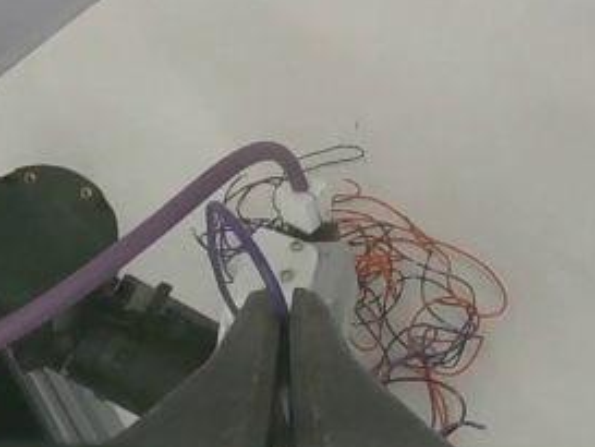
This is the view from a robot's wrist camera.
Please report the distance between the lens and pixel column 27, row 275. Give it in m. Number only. 0.316
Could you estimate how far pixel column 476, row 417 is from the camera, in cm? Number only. 54.0
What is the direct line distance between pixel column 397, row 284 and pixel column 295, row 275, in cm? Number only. 25.4
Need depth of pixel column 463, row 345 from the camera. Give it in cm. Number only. 56.2
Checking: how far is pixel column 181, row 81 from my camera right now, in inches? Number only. 28.5
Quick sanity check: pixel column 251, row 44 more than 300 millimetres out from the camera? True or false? True
